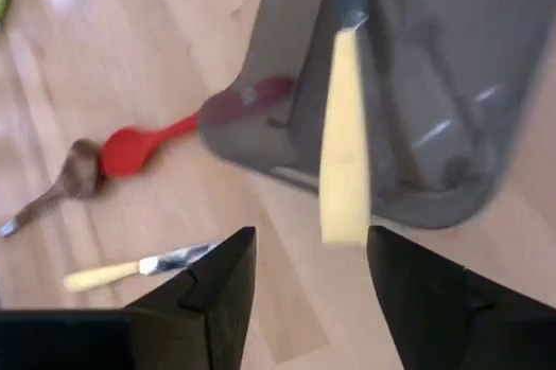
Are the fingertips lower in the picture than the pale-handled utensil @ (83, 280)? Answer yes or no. No.
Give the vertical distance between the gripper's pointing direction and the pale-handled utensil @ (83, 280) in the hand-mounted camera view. Down: 15.5 centimeters.
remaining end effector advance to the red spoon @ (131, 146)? 20.2 centimeters.
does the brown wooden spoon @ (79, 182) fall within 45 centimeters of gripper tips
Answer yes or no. Yes.
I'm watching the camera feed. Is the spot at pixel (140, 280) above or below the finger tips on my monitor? Below.
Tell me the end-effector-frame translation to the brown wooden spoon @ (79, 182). Left: 20.6 centimeters, down: 6.3 centimeters, forward: 21.6 centimeters.
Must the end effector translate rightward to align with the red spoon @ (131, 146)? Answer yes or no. No.
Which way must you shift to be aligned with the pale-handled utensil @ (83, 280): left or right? Left.
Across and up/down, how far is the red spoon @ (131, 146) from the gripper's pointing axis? Left: 14.3 centimeters, down: 2.3 centimeters.
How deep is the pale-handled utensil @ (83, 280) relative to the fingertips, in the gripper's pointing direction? 18.6 centimeters.
